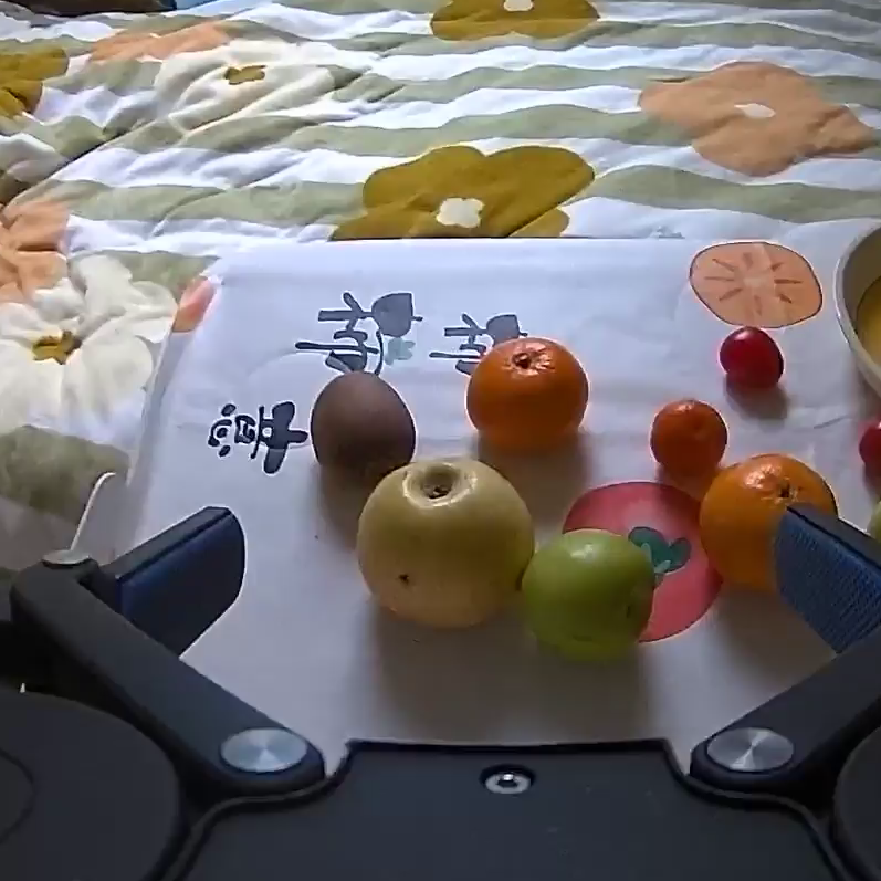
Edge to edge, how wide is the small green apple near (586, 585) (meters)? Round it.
0.05 m.
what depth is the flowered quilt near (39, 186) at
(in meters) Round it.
0.99 m.
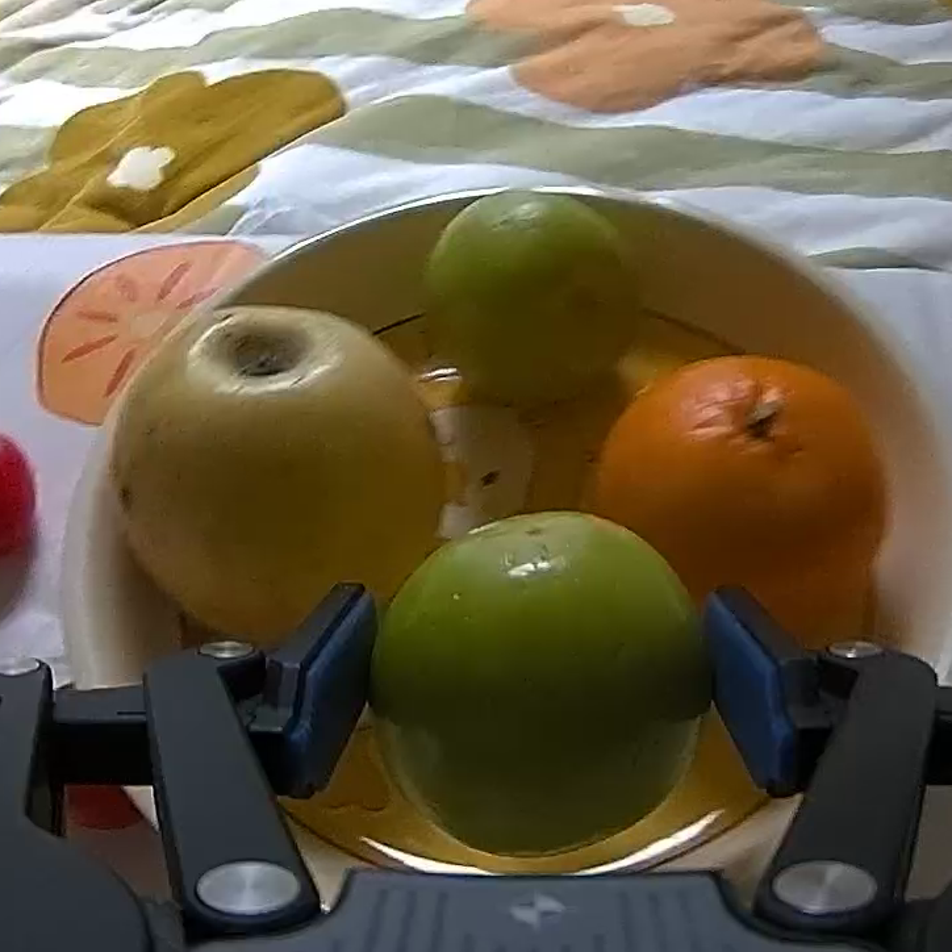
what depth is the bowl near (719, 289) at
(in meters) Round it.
0.26 m.
